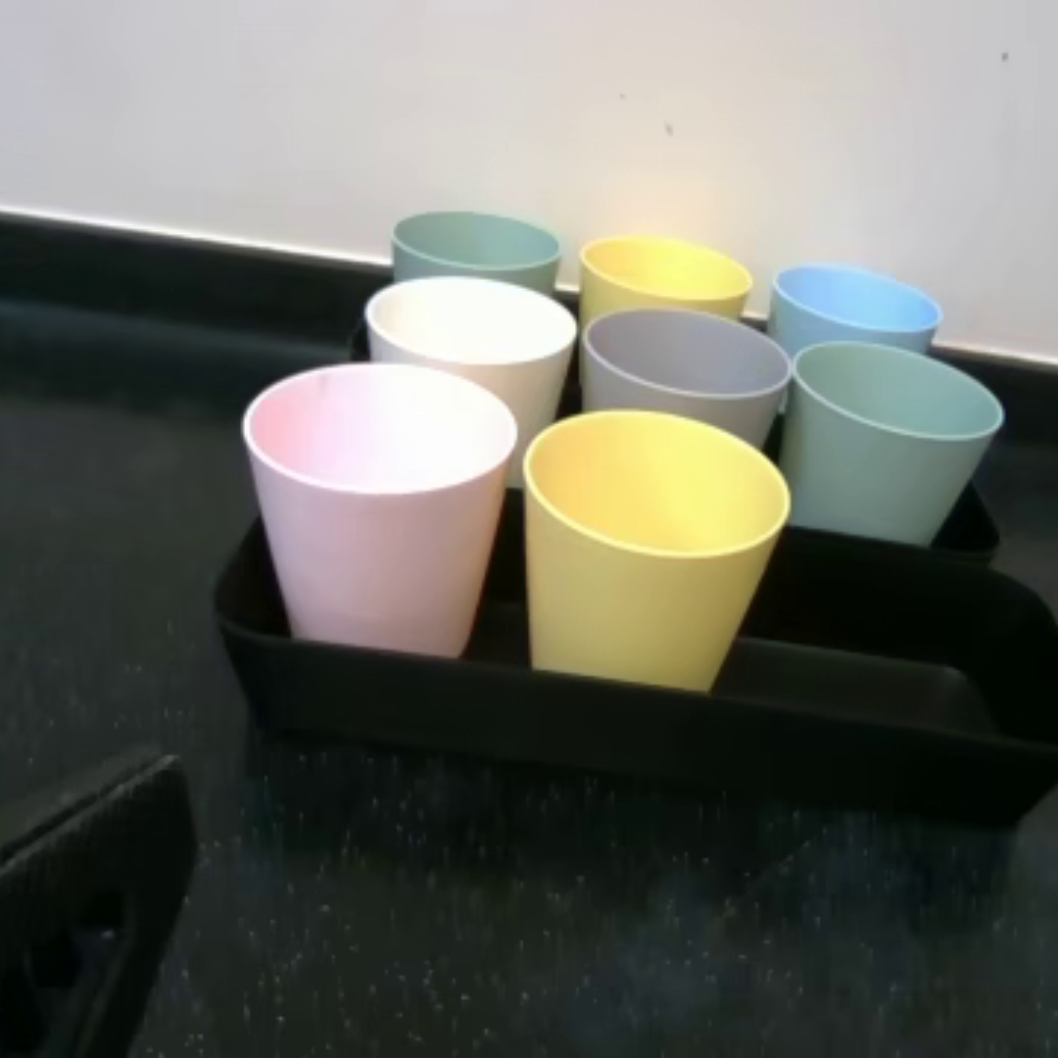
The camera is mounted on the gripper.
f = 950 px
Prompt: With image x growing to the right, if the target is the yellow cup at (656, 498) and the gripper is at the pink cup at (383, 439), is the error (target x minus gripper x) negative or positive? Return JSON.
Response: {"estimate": "positive"}

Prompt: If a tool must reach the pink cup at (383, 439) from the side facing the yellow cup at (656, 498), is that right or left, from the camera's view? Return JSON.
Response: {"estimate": "right"}

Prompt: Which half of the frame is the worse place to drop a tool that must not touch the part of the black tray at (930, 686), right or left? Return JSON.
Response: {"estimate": "right"}

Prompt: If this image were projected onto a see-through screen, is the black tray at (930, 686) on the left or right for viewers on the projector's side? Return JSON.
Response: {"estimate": "right"}

